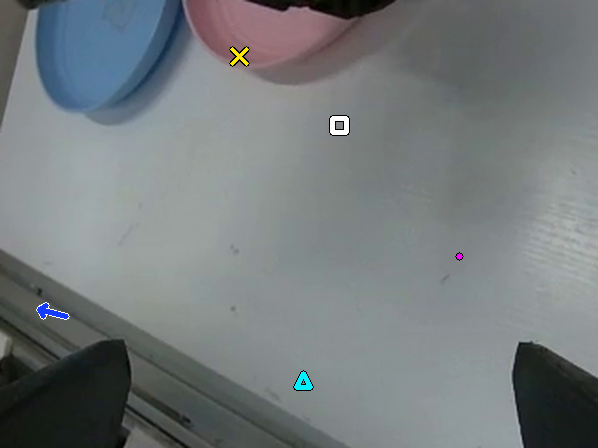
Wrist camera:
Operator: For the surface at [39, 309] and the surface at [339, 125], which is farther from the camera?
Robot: surface at [39, 309]
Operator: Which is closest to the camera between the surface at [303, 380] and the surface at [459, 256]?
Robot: surface at [459, 256]
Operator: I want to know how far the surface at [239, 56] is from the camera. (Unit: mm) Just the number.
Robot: 477
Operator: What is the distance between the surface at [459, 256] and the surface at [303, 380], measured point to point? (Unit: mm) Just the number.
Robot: 125
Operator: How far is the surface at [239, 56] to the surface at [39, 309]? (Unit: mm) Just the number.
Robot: 325
